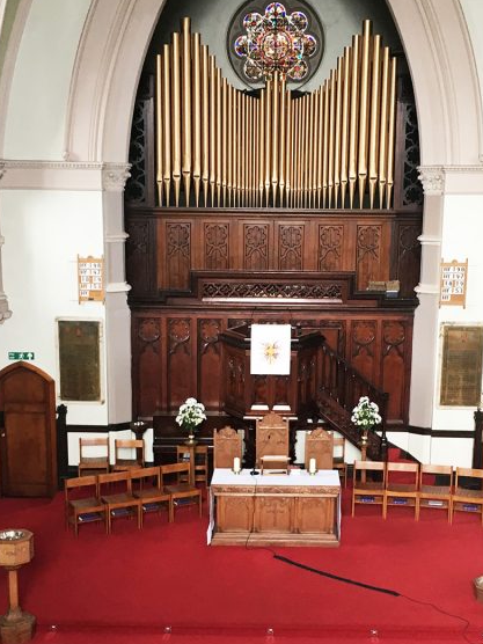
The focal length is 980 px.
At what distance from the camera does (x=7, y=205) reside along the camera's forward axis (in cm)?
1625

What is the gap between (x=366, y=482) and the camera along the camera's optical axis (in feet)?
52.4

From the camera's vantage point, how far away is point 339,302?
57.1ft

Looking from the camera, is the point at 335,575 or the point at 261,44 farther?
the point at 261,44

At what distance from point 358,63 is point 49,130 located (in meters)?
5.29

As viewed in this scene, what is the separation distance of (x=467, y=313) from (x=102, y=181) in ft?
21.0

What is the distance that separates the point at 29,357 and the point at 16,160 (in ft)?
10.6

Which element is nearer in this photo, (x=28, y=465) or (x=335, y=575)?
(x=335, y=575)

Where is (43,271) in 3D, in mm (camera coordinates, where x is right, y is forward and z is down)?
(-3291, 16450, -825)

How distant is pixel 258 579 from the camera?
12.7m

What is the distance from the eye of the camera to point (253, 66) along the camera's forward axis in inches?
694

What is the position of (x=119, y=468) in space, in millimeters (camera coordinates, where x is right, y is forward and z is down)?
(-2061, 16493, 2488)

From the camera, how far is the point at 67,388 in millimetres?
16737

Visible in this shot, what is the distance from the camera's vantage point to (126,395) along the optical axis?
56.4 ft

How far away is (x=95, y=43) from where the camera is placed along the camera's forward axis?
15991mm

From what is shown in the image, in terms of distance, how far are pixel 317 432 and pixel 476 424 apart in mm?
3390

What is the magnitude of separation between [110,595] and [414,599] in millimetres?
3886

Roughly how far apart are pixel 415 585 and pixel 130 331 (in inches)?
279

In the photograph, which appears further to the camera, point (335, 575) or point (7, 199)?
point (7, 199)

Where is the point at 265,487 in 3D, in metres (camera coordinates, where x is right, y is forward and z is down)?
(0.34, 13.68, 2.33)

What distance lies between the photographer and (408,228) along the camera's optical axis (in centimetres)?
1744
